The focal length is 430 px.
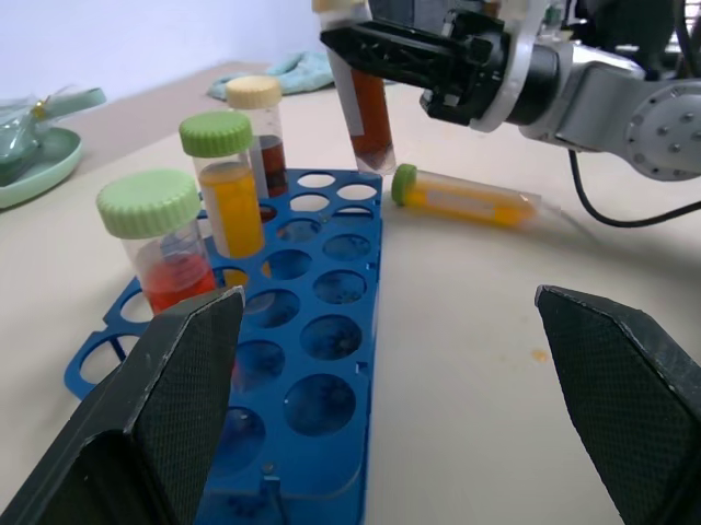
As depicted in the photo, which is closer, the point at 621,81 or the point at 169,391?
the point at 169,391

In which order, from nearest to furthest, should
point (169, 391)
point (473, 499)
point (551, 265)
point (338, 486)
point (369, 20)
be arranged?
point (169, 391), point (338, 486), point (473, 499), point (369, 20), point (551, 265)

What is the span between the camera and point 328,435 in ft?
0.51

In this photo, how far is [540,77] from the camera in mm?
251

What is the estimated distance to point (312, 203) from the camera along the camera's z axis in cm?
30.2

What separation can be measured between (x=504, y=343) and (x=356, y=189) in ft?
0.49

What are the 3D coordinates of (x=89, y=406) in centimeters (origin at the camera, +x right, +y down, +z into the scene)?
(-3.7, 2.0, 6.1)

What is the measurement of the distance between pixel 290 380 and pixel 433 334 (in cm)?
10.1

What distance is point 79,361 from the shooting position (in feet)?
0.62

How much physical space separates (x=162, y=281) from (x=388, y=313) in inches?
5.31

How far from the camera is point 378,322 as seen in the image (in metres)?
0.26

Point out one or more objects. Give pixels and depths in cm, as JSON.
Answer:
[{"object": "green cap", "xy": [404, 184], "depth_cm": 35.0}]

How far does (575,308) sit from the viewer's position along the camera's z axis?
8.4 cm

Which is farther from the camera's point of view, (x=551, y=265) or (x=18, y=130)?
(x=18, y=130)

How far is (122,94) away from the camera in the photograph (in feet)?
2.21

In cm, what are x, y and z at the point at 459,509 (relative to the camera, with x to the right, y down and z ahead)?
(4.2, 9.4, 16.7)

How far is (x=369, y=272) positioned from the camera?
230 mm

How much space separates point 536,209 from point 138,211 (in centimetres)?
30.1
